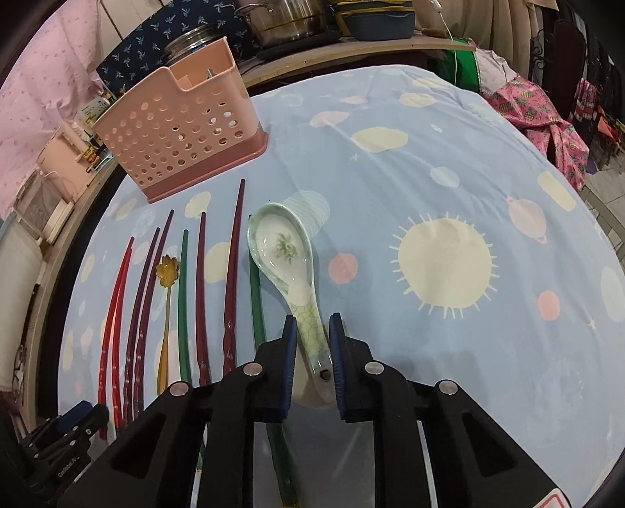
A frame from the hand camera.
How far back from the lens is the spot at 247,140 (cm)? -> roughly 23.3 cm
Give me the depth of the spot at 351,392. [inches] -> roughly 2.8 in
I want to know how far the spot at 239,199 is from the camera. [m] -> roughly 0.205 m
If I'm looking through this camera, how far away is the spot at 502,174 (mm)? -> roughly 145 mm
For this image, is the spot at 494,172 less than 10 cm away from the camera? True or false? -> false
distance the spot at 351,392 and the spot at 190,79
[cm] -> roughly 32.9 cm
